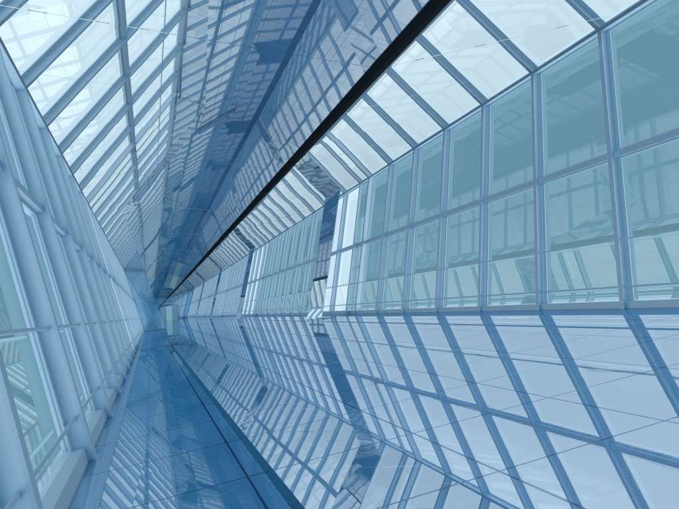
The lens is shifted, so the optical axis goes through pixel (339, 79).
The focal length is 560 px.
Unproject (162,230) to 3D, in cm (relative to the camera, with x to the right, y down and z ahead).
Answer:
(-707, 603, 2237)

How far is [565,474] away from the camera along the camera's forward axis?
2.41 m

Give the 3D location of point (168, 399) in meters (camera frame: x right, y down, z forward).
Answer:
(-1.94, 3.63, 6.37)

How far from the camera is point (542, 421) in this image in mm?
3242

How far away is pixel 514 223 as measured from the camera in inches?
1537

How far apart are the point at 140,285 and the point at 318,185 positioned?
637cm

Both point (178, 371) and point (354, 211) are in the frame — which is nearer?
point (178, 371)

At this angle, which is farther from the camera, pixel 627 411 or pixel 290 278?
pixel 290 278

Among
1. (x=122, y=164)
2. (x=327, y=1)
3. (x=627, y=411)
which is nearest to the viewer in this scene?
(x=627, y=411)

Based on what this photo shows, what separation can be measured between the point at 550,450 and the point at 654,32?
5485cm

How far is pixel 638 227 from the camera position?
4284cm

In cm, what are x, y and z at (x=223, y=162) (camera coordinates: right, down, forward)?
(-254, 183, 1234)

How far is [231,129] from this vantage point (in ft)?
33.4

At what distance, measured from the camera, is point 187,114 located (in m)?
9.50

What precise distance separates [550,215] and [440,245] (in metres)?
30.1

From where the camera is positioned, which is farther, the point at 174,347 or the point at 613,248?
the point at 613,248

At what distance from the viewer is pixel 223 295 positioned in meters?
53.4

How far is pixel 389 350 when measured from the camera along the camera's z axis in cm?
753

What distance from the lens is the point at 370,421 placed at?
3864 millimetres

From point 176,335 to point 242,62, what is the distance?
21.7 m

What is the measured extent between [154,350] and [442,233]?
8835 mm

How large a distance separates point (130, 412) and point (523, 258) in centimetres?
3631

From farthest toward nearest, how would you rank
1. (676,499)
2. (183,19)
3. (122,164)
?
(122,164), (183,19), (676,499)
